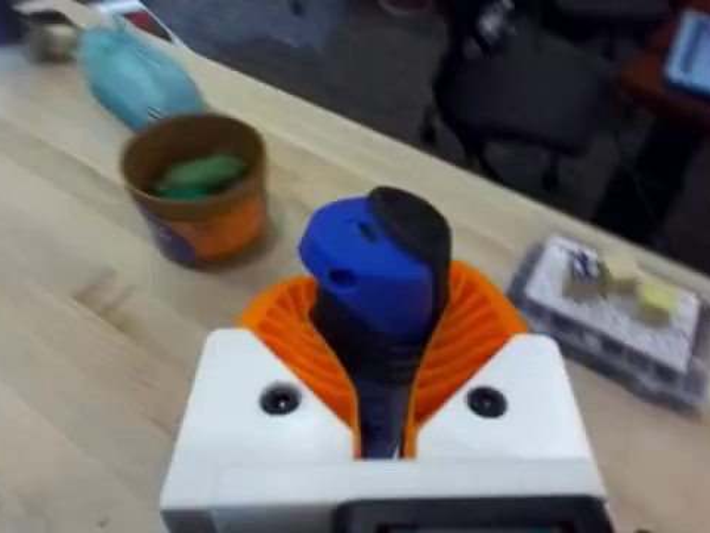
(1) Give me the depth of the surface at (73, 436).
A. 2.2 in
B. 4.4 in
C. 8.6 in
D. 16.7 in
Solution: D.
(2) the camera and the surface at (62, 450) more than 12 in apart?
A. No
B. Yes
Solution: B.
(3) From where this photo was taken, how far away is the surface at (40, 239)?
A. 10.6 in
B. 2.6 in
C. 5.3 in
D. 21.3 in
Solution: D.
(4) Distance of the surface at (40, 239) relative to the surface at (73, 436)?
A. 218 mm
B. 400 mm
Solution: A.
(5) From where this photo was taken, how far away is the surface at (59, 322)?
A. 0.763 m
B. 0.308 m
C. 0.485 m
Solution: C.
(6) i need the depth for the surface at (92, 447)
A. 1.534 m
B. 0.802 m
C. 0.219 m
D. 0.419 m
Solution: D.
